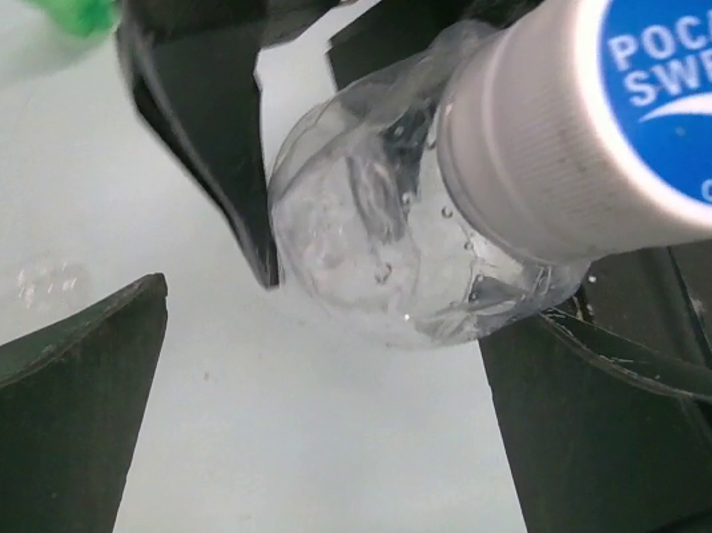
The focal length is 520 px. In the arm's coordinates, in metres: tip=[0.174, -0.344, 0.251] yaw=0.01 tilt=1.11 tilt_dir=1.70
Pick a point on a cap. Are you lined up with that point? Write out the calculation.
Cap: pixel (592, 125)
Spot straight below the gripper: (404, 314)
Error right in the image: about 0.051 m
Error up in the image: about 0.002 m
Image right, in the arm's axes = (cos(yaw), sin(yaw)) = (cos(0.01), sin(0.01)) = (1.000, 0.010)
Image up, in the arm's axes = (-sin(yaw), cos(yaw)) = (-0.010, 1.000)
Move = error right * image right + error up * image up = 0.051 * (1.000, 0.010) + 0.002 * (-0.010, 1.000) = (0.051, 0.003) m
Target = tip + move = (0.174, -0.344) + (0.051, 0.003) = (0.225, -0.341) m
Length of the move = sqrt(0.051^2 + 0.003^2) = 0.051 m
Lined up (within 0.02 m)? 0.051 >= 0.02, so no
